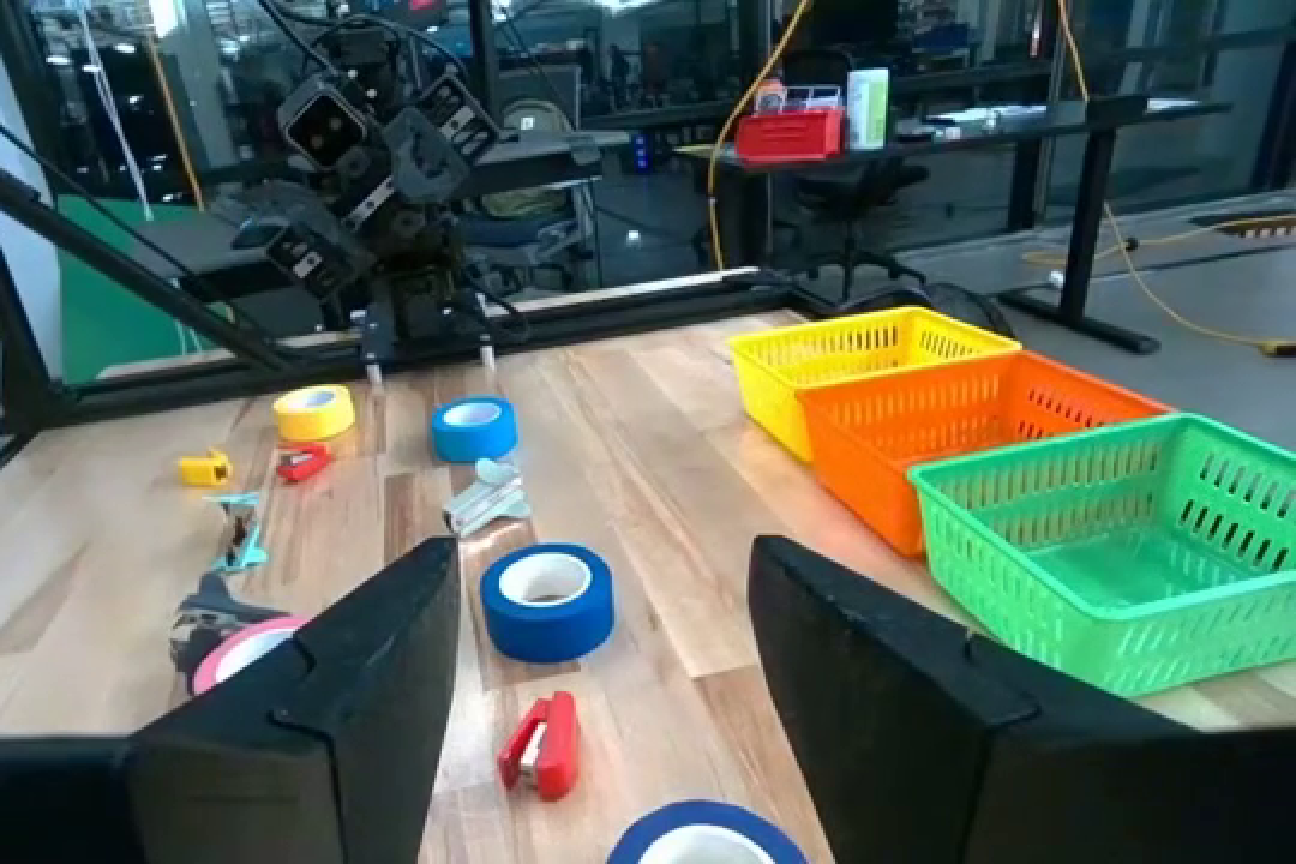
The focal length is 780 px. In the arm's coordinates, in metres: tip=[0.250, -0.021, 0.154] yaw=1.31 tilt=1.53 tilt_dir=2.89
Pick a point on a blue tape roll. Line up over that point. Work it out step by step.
Blue tape roll: pixel (546, 589)
Going straight down, the gripper lands: below the image
Gap right in the image ~ -0.028 m
Gap up in the image ~ 0.219 m
Image right, in the arm's axes = (cos(yaw), sin(yaw)) = (cos(1.31), sin(1.31)) = (0.258, 0.966)
Image up, in the arm's axes = (-sin(yaw), cos(yaw)) = (-0.966, 0.258)
Move = gap right * image right + gap up * image up = -0.028 * (0.258, 0.966) + 0.219 * (-0.966, 0.258) = (-0.219, 0.029) m
Goal = tip + move = (0.250, -0.021) + (-0.219, 0.029) = (0.031, 0.008) m
Length of the move = sqrt((-0.219)**2 + 0.029**2) = 0.221 m
Lined up before moving (within 0.02 m)? 0.221 >= 0.02, so no
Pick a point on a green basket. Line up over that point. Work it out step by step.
Green basket: pixel (1112, 531)
Going straight down, the gripper lands: below the image
Gap right in the image ~ 0.250 m
Gap up in the image ~ 0.237 m
Image right, in the arm's axes = (cos(yaw), sin(yaw)) = (cos(1.31), sin(1.31)) = (0.258, 0.966)
Image up, in the arm's axes = (-sin(yaw), cos(yaw)) = (-0.966, 0.258)
Move = gap right * image right + gap up * image up = 0.250 * (0.258, 0.966) + 0.237 * (-0.966, 0.258) = (-0.164, 0.303) m
Goal = tip + move = (0.250, -0.021) + (-0.164, 0.303) = (0.086, 0.282) m
Length of the move = sqrt((-0.164)**2 + 0.303**2) = 0.345 m
Lined up before moving (within 0.02 m)? 0.345 >= 0.02, so no
